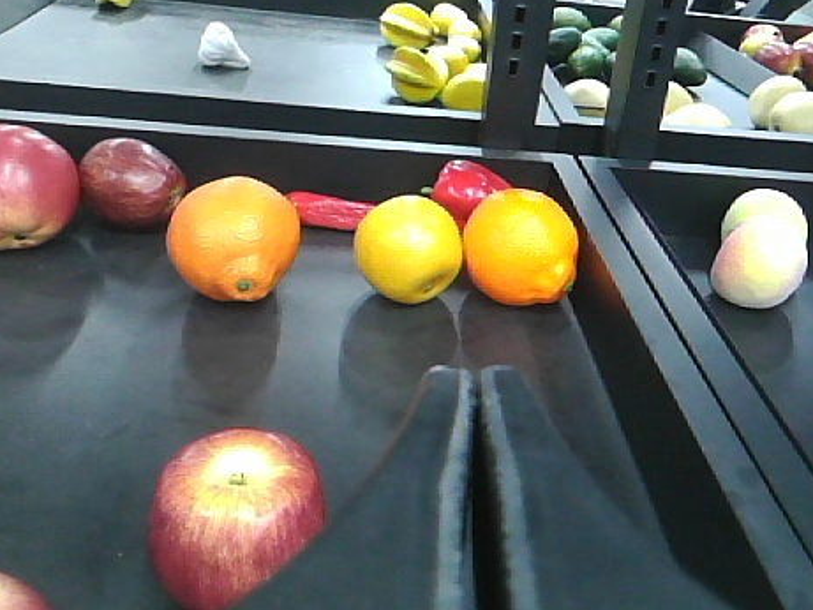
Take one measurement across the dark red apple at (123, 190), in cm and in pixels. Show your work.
Physical size ≈ 7.1 cm
Edge pixels: (104, 219), (152, 147)
Apparent size = √((152 − 104)² + (219 − 147)²) = 87 px
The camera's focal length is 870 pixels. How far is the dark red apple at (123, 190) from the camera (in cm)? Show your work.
Distance = focal length × physical size / apparent size = 870 × 7.1 / 87 = 71.0 cm
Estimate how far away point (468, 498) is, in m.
0.096
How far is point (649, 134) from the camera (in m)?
0.863
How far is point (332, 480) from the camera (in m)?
0.500
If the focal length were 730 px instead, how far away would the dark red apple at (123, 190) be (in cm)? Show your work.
Distance = focal length × physical size / apparent size = 730 × 7.1 / 87 = 59.6 cm
